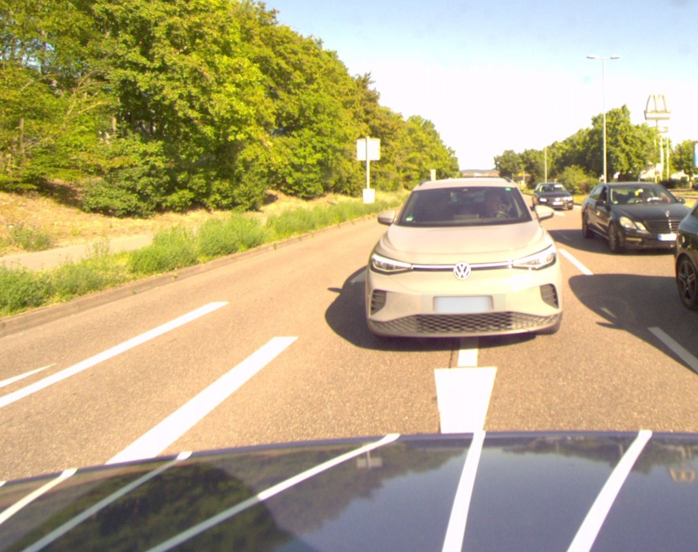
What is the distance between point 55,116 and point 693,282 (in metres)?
20.1

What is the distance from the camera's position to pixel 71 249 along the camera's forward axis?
1373 cm

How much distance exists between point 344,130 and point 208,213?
39.8 feet

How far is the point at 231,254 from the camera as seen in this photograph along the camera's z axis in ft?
39.0

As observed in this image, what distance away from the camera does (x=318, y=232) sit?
17177 millimetres

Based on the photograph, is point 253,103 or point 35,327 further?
point 253,103

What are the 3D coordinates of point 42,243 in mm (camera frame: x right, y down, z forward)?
(-6387, -882, 12962)

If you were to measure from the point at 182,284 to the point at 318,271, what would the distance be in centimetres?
236

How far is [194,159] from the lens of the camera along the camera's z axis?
724 inches

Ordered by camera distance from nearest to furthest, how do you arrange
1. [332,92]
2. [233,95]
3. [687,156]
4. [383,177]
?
1. [233,95]
2. [332,92]
3. [383,177]
4. [687,156]

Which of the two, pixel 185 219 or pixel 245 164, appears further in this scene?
pixel 245 164

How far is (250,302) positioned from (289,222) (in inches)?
270

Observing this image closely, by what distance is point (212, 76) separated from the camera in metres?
15.6

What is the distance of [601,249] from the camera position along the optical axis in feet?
34.4

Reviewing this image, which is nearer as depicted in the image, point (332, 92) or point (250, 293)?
point (250, 293)

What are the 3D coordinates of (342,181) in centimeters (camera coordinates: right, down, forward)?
(-29, -741, 3953)

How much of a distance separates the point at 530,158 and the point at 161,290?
64.3 m

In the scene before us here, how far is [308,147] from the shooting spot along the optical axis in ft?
96.5

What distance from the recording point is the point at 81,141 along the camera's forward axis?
1881cm

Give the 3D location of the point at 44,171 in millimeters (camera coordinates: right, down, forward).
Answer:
(-8014, -3062, 15930)

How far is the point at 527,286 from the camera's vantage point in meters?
4.32

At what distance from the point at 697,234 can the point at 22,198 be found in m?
16.6

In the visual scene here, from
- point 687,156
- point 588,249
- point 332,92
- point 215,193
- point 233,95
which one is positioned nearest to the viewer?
point 588,249
